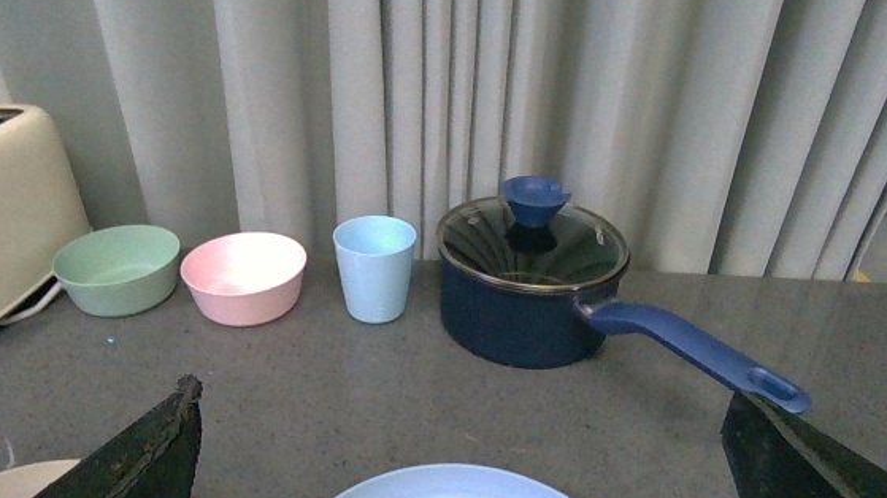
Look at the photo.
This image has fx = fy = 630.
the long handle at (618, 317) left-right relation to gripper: right
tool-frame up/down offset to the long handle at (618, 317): down: 0.198 metres
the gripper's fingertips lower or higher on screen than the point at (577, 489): higher
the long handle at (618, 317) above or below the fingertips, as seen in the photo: above
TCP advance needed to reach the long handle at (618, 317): 0.311 metres
